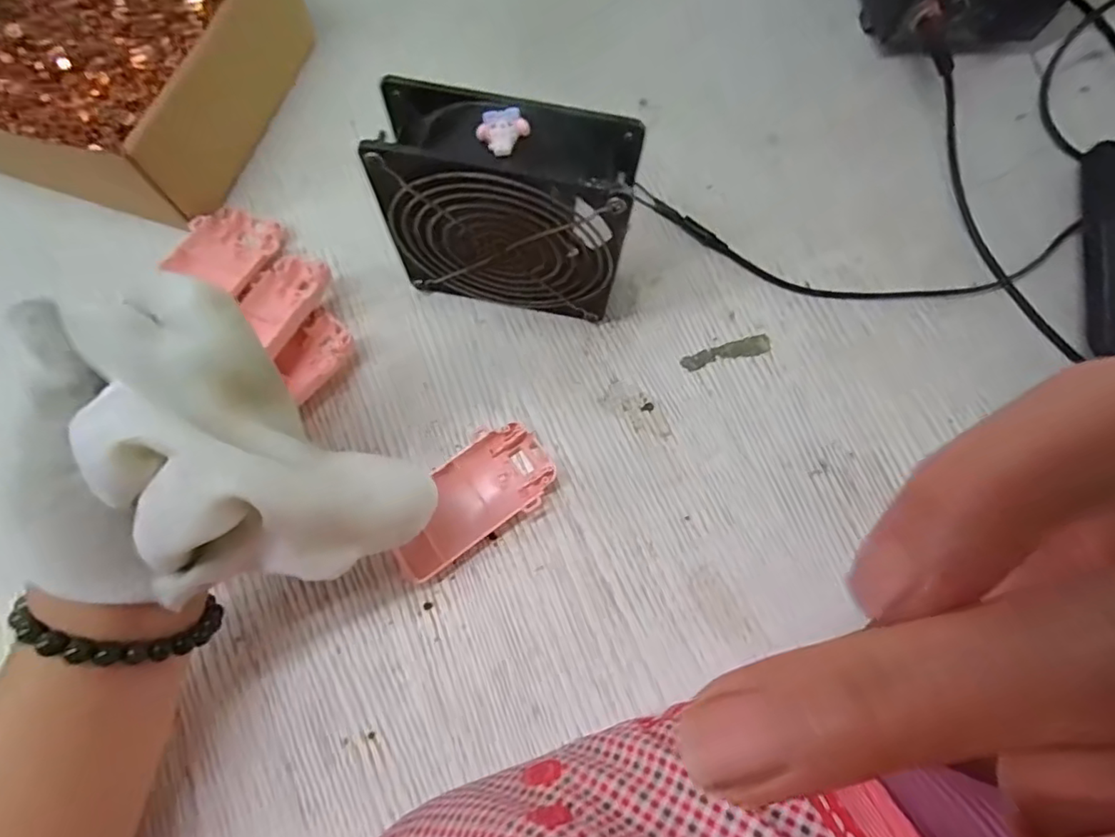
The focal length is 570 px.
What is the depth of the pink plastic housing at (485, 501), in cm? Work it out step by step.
Edges: (395, 554), (546, 452)
Actual size ≈ 10.0 cm
Size in pixels = √((546 - 395)² + (554 - 452)²) = 182 px
Depth = focal length × actual size / size in pixels = 570 × 10.0 / 182 = 31.3 cm
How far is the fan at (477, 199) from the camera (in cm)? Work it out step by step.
Edges: (358, 156), (632, 206)
Actual size ≈ 14.5 cm
Size in pixels = √((632 - 358)² + (206 - 156)²) = 279 px
Depth = focal length × actual size / size in pixels = 570 × 14.5 / 279 = 29.6 cm
